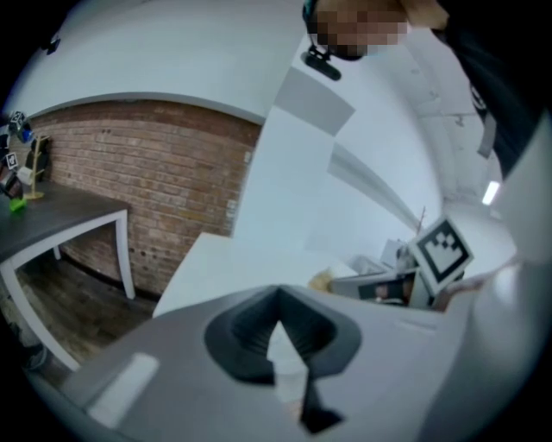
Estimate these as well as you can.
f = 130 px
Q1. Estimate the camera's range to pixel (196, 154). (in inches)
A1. approximately 24.6 inches

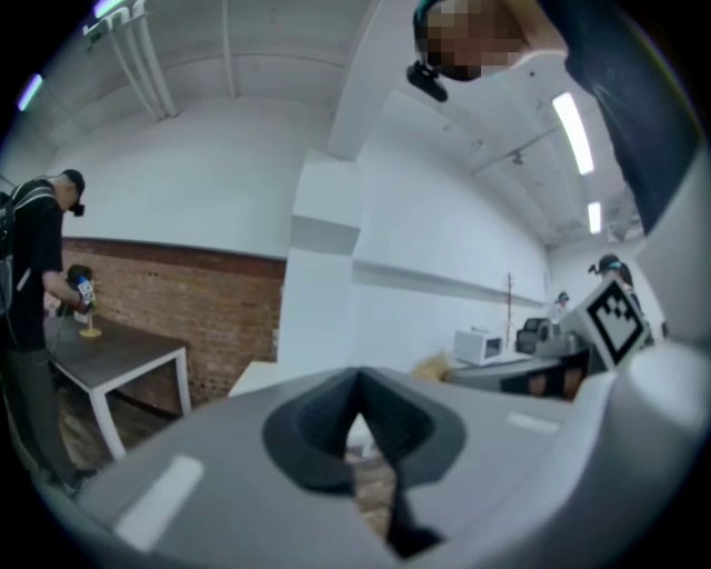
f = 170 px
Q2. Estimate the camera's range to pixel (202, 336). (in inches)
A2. approximately 34.9 inches

